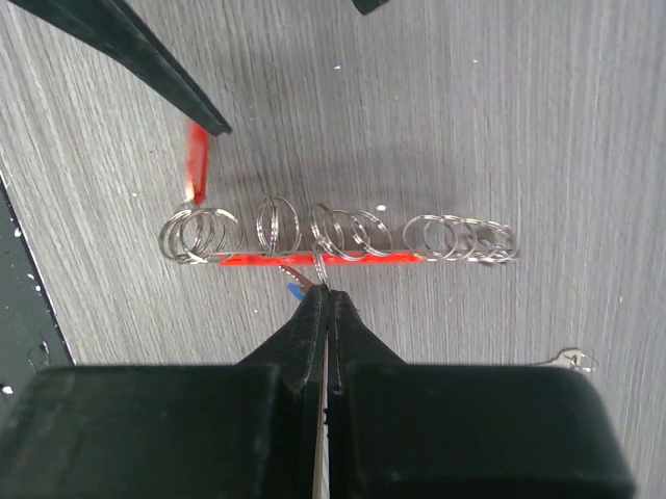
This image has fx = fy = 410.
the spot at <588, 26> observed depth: 229 millimeters
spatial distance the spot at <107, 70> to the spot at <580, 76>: 256 millimeters
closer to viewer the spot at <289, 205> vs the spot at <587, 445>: the spot at <587, 445>
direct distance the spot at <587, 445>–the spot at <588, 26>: 274 millimeters
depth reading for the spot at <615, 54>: 238 millimeters
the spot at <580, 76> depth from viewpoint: 237 millimeters
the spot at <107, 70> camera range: 189 millimeters
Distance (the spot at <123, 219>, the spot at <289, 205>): 87 millimeters
